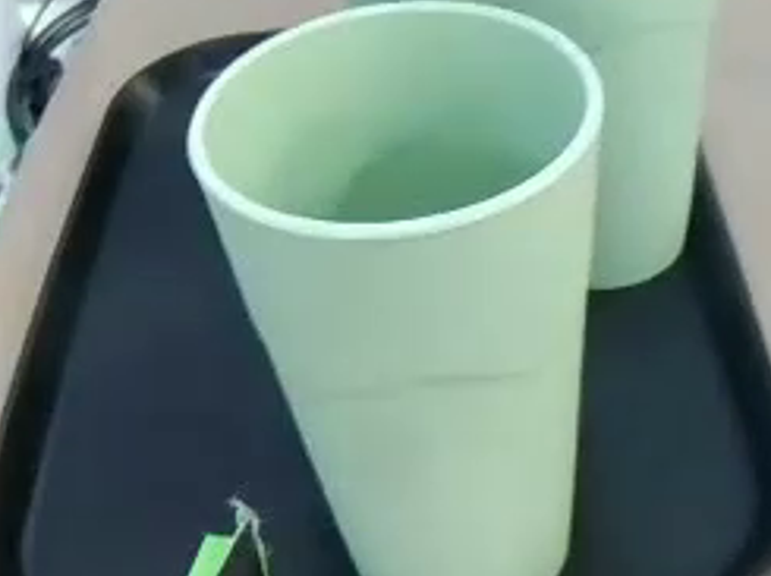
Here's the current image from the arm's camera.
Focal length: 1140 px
To reach the mint-green cup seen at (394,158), which way would the tray seen at (149,417) need to slide across the image, right or left?
=> right
To get the tray seen at (149,417) onto the mint-green cup, is the required image direction down or up?
=> up
Is the mint-green cup less than 100 mm in width? Return a boolean.
=> true
